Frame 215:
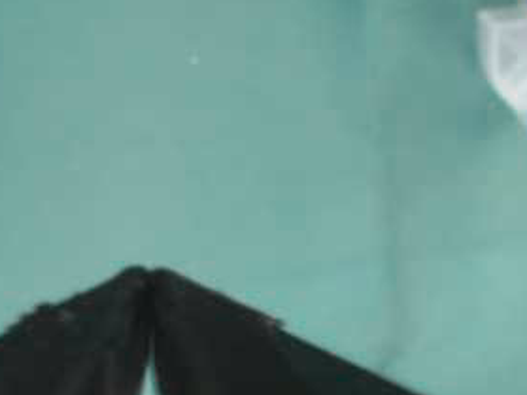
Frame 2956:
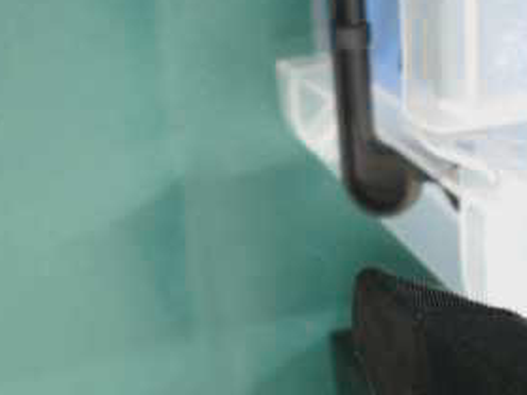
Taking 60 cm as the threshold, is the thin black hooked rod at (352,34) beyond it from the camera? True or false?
false
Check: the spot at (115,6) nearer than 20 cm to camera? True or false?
false
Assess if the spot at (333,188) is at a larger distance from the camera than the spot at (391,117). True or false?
true
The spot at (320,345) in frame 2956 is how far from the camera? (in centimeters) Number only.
43.1
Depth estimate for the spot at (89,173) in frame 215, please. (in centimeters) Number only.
41.3
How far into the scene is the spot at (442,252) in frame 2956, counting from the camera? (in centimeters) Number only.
29.9
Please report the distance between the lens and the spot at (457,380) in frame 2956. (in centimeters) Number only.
12.5
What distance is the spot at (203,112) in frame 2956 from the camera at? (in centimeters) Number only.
38.9
